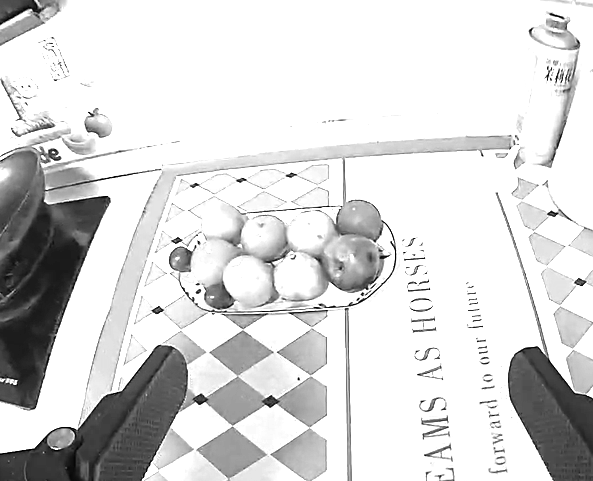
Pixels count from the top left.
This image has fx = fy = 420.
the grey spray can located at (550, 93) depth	0.476 meters
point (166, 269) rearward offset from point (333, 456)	0.199 meters
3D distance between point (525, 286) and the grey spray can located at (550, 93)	0.276 meters
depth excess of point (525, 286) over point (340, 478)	0.091 meters
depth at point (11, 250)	0.486 meters
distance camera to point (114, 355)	0.493 meters
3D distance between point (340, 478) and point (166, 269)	0.362 meters
